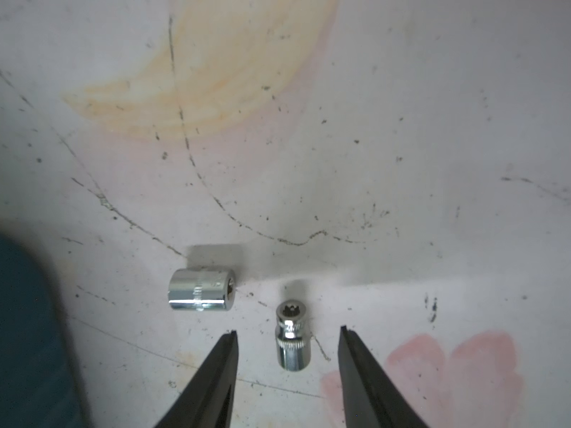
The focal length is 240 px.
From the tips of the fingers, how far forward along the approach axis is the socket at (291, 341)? The socket at (291, 341) is 0.4 in ahead.
